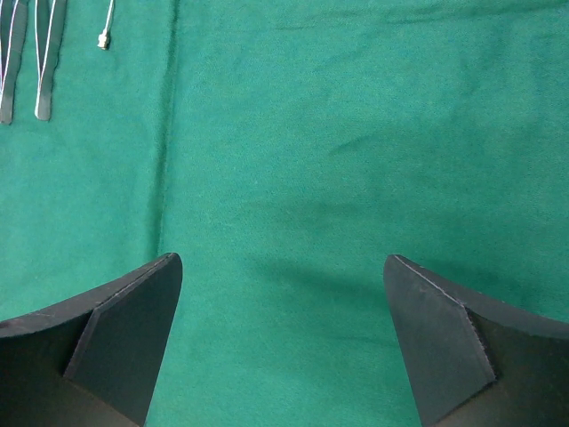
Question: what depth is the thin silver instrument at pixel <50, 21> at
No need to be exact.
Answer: Approximately 26 cm.

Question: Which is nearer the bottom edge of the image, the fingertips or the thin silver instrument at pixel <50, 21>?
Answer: The fingertips.

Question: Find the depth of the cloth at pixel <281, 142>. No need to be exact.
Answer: Approximately 21 cm.

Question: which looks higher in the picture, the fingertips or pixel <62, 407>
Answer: The fingertips.

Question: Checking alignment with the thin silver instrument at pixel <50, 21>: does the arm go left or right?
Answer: Left.

